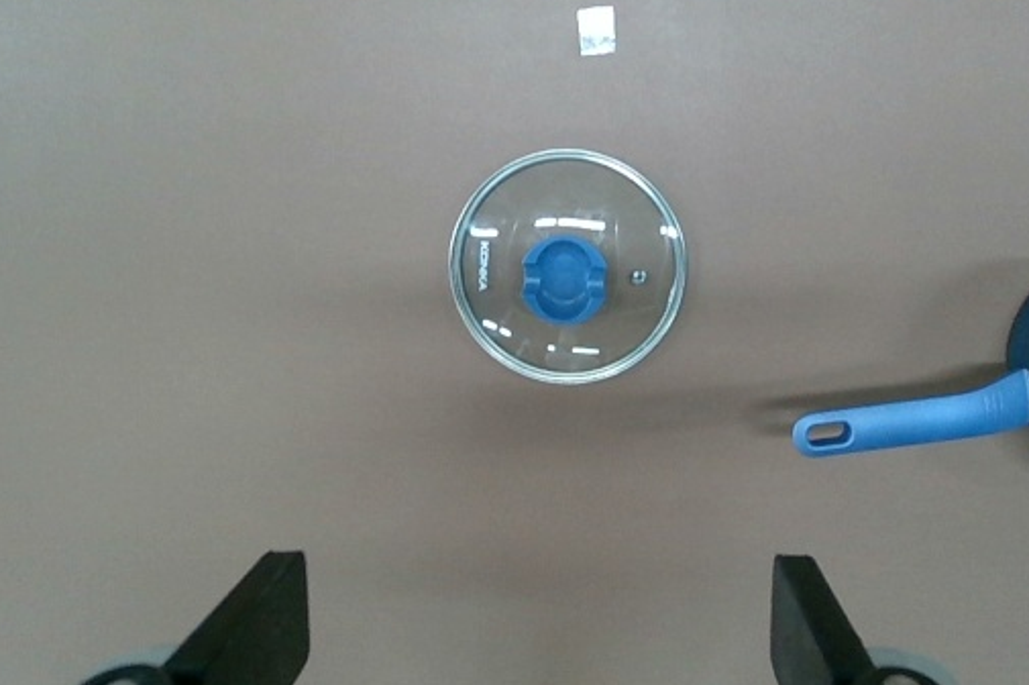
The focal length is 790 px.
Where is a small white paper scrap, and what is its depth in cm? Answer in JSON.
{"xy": [596, 31], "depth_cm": 54.7}
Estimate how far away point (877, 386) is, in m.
0.584
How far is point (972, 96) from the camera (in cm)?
54.6
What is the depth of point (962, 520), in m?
0.600
